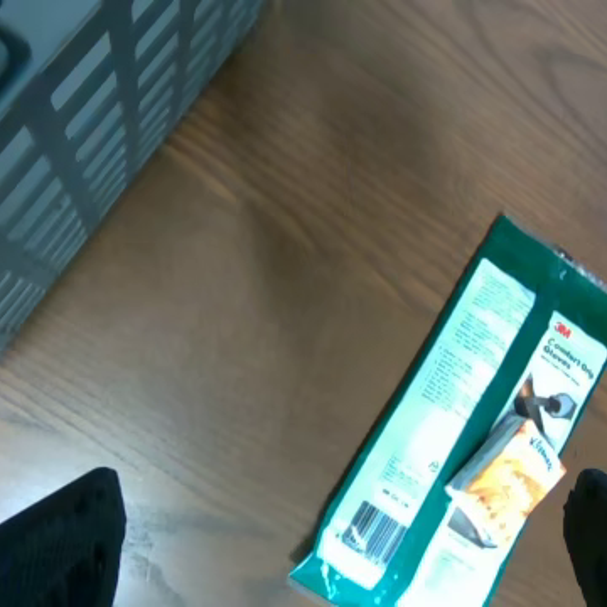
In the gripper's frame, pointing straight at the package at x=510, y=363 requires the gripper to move down.
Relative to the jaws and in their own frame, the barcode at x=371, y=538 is 2 cm to the right, 22 cm down and 18 cm forward.
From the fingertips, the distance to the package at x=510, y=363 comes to 33 cm.
